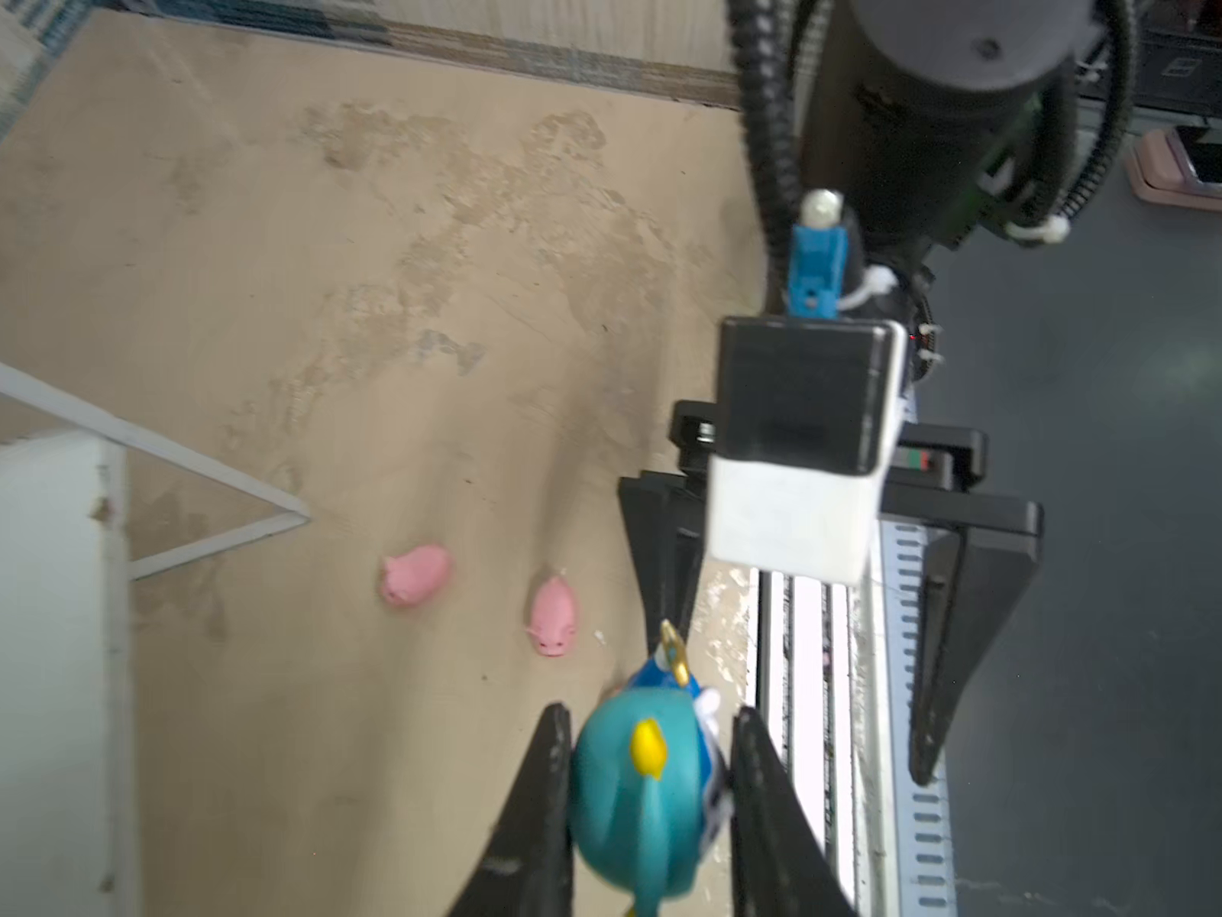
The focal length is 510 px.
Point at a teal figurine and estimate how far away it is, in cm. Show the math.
Pixel: (648, 772)
Opposite edges: (587, 719), (721, 824)
Span in the image = √((721 − 587)² + (824 − 719)²) = 170 px
Physical span ≈ 2.7 cm
Depth = focal length × physical span / span in the image = 510 × 2.7 / 170 = 8.1 cm
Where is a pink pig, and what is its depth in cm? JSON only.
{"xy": [556, 606], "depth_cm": 35.4}
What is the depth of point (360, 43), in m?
0.601
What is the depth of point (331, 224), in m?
0.469
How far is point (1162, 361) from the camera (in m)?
0.491
